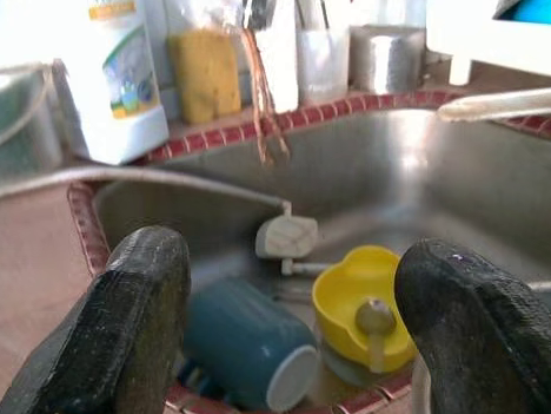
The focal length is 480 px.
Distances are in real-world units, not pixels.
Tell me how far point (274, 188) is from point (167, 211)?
0.419 ft

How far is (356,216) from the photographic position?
23.47 inches

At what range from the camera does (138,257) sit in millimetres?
83

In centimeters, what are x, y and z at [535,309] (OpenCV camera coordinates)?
(3.8, 1.5, 7.0)

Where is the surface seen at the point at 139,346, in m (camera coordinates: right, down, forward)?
(-0.019, 0.020, 0.065)

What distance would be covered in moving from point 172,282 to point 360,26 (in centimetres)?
56.9

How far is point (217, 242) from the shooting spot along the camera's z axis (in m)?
0.511

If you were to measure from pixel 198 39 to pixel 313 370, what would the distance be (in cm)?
33.8

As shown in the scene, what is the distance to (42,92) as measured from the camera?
1.205 feet

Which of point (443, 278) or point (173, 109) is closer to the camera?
point (443, 278)

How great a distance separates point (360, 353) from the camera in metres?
0.372

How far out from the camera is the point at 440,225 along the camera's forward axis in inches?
22.47

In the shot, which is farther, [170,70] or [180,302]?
[170,70]

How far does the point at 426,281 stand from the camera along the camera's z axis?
0.092m

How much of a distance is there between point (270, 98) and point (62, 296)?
0.328 m

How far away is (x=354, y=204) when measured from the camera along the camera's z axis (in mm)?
596

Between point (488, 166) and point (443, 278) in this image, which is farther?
point (488, 166)

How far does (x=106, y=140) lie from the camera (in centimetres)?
41.3

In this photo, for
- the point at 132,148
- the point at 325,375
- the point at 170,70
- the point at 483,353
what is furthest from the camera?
the point at 170,70

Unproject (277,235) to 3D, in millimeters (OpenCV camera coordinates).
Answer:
(1, 31, 525)

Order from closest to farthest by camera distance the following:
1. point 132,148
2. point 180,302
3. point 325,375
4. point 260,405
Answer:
point 180,302 → point 260,405 → point 325,375 → point 132,148

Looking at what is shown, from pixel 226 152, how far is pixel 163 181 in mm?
81
